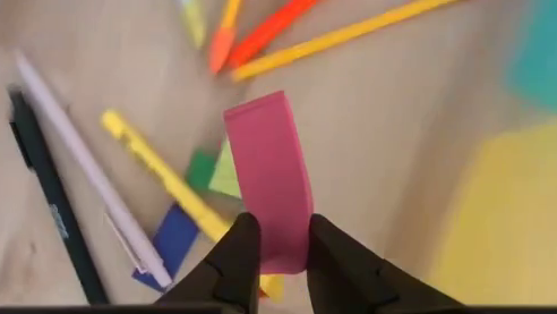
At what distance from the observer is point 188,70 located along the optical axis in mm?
209

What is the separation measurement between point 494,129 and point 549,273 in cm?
10.4

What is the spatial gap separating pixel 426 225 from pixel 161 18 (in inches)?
8.01

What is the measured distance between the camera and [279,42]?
0.218 m

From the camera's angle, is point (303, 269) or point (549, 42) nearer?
point (303, 269)

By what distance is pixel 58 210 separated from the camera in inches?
7.60

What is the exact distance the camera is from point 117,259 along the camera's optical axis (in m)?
0.203

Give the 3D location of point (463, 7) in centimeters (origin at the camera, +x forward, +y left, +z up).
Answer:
(24.1, -11.6, 9.4)

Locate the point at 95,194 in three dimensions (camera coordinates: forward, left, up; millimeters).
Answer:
(200, 103, -21)

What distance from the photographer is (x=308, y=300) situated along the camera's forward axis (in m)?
0.225

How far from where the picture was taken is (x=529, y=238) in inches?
9.88

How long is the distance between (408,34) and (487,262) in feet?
0.507

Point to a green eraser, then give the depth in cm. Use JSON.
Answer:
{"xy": [200, 167], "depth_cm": 20.9}

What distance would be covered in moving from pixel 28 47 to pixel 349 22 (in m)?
0.183

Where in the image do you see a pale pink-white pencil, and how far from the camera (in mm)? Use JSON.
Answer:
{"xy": [94, 166], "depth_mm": 199}

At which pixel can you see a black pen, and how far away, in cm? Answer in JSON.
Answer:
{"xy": [56, 202], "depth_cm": 19.3}

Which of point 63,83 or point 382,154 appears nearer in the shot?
point 63,83

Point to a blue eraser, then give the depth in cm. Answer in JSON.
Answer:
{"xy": [168, 240], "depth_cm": 20.5}

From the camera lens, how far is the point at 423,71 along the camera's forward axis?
0.777 ft

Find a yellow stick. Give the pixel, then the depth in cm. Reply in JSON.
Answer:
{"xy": [164, 177], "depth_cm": 19.8}

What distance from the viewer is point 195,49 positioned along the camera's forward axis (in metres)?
0.209

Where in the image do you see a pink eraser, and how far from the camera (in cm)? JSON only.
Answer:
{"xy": [271, 183], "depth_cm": 10.6}

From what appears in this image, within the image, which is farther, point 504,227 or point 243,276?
point 504,227
